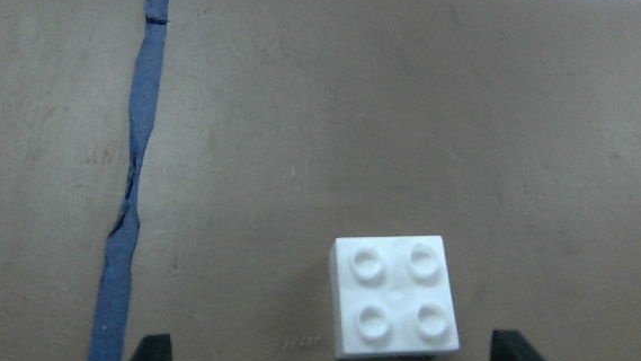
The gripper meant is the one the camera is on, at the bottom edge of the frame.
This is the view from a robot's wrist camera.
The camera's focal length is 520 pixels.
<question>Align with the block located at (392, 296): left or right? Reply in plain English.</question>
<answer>Right, that's it.</answer>
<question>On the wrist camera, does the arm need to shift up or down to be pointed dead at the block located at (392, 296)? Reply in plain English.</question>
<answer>Up in the wrist-cam view.</answer>
